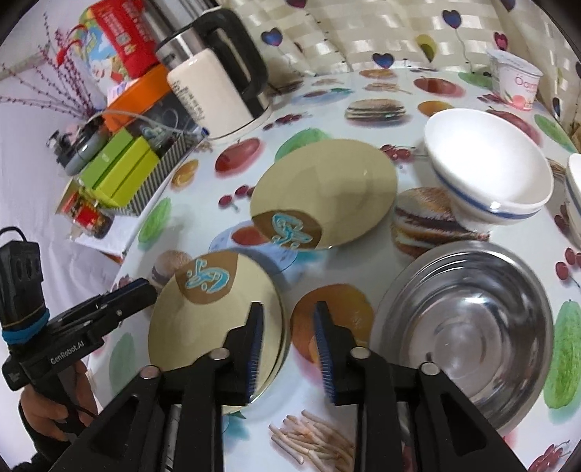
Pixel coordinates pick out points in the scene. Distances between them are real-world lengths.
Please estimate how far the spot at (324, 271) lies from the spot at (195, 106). 0.35 meters
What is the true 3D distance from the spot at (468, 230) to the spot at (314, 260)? 0.14 meters
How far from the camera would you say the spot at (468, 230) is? 0.16 meters
